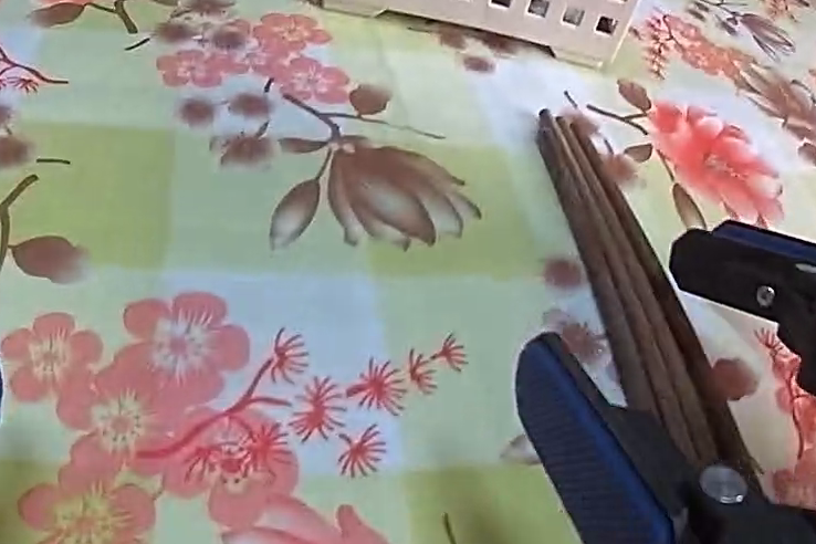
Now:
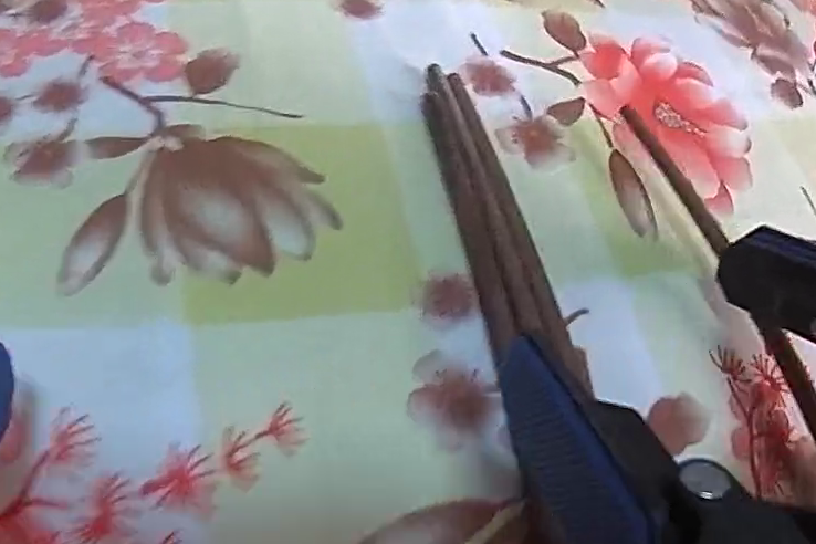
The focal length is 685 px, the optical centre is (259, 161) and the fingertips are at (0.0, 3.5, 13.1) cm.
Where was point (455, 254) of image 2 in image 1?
[567, 244]
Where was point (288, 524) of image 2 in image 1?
[458, 425]
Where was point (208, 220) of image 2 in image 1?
[382, 204]
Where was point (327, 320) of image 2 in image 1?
[477, 280]
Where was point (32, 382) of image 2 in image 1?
[251, 309]
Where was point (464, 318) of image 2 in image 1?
[576, 288]
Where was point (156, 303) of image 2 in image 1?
[347, 259]
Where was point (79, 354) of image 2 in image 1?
[285, 292]
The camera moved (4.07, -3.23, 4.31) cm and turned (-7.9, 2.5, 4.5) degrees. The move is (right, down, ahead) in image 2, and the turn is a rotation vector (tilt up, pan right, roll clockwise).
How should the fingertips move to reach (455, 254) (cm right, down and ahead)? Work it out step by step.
Same point in image 1: (567, 244)
Lens distortion: large, but it mostly cancels out here
Corrected for the turn = (567, 244) rotated by (7.9, -2.5, -4.5) degrees = (532, 126)
Disparity in y = 126 - 254 = -128 px
Pixels from centre = 126 - 161 = -35 px
Depth = (focal length * move down - pixels from centre * move ahead) / disparity = (685 * (-3.23) - (-35) * 4.31) / (-128) = (-2212.55 - (-150.85)) / (-128) = -2061.7 / (-128) = 16.1 cm
Right of the camera ~ 4.8 cm
Down from the camera ~ 2.3 cm
Offset = (right, down, depth) - fingertips = (4.8, 2.3, 16.1) - (0.0, 3.5, 13.1) = (4.8, -1.2, 3.0) cm
Is that point where the fingertips would close? no
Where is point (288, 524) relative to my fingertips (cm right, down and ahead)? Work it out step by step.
Same point in image 1: (458, 425)
Lens distortion: large, but it mostly cancels out here
Corrected for the turn = (458, 425) rotated by (7.9, -2.5, -4.5) degrees = (434, 305)
Disparity in y = 305 - 524 = -219 px
Pixels from centre = 305 - 161 = 144 px
Depth = (focal length * move down - pixels from centre * move ahead) / disparity = (685 * (-3.23) - 144 * 4.31) / (-219) = (-2212.55 - 620.64) / (-219) = -2833.19 / (-219) = 12.9 cm
Right of the camera ~ 0.6 cm
Down from the camera ~ 7.6 cm
Offset = (right, down, depth) - fingertips = (0.6, 7.6, 12.9) - (0.0, 3.5, 13.1) = (0.6, 4.1, -0.2) cm
Is that point where the fingertips would close? no
